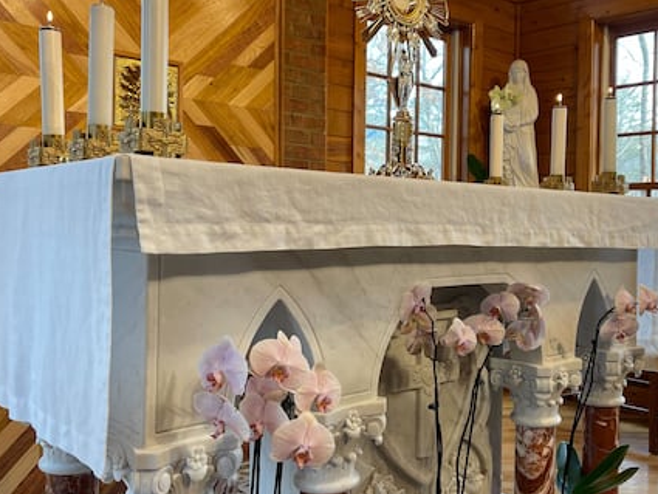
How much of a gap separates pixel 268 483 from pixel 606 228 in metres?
1.02

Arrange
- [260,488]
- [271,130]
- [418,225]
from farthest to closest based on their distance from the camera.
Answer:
[271,130] → [260,488] → [418,225]

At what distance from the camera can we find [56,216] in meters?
1.17

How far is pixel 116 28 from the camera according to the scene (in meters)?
2.97

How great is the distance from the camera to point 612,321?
5.60ft

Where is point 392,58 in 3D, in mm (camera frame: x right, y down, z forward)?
(157, -468, 1765)

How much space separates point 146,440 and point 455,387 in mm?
1025

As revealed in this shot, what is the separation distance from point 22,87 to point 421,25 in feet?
5.44

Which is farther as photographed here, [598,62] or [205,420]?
[598,62]

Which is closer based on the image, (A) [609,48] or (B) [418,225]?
(B) [418,225]

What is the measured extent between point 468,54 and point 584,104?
799 millimetres

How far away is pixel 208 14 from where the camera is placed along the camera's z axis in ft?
10.3

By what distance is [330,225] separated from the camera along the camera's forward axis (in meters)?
1.21

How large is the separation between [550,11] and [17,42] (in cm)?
335

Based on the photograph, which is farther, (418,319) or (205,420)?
(418,319)

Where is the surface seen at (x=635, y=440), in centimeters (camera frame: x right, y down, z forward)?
(159, 100, 368)

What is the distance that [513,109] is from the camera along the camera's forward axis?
2.16 m

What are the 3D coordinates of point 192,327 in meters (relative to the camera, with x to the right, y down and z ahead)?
(-0.21, 0.12, 1.11)

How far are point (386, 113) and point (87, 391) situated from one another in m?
3.44

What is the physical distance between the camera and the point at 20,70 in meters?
2.73

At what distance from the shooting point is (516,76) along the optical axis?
258 centimetres

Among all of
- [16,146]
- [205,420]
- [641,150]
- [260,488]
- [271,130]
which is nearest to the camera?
[205,420]

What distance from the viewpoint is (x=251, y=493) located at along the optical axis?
127 centimetres
